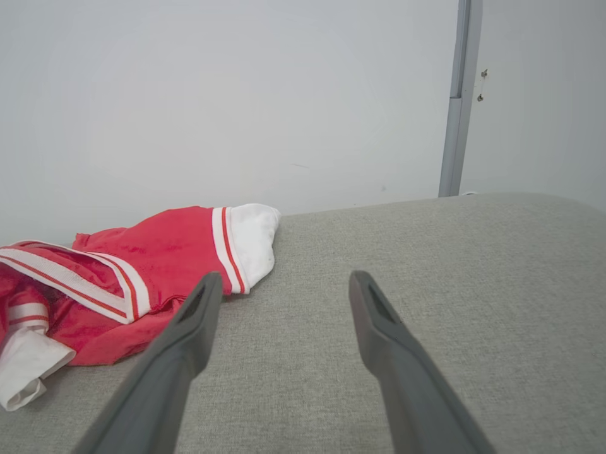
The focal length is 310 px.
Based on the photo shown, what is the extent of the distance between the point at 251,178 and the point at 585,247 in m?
0.45

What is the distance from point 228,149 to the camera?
0.53 m

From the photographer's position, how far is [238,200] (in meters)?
0.58

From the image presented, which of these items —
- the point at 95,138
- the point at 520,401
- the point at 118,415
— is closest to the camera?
the point at 118,415

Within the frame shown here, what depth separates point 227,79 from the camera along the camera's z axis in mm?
485

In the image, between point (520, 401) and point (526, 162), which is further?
point (526, 162)

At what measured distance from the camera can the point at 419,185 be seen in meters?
0.59

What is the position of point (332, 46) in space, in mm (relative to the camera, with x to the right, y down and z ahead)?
(46, -277, 481)

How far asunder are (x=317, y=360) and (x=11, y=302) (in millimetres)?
234

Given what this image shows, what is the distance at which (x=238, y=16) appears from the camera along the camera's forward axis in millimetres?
449

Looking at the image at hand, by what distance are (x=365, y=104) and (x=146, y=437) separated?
541 millimetres

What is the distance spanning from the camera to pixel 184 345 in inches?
3.08

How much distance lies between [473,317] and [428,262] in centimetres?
6.7

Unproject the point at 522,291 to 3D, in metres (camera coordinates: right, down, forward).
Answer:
(0.172, 0.050, 0.255)

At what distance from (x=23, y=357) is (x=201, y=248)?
0.15 m

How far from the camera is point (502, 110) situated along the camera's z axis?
1.904 ft

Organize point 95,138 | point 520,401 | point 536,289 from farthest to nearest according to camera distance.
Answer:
point 95,138
point 536,289
point 520,401

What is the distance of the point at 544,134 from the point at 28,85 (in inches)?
35.62

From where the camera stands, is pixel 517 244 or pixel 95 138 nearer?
pixel 517 244

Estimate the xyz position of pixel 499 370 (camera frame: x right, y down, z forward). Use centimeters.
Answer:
(12.0, 8.8, 19.9)

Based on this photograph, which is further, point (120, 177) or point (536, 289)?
point (120, 177)

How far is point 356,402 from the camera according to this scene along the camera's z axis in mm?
187

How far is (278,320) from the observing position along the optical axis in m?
0.24
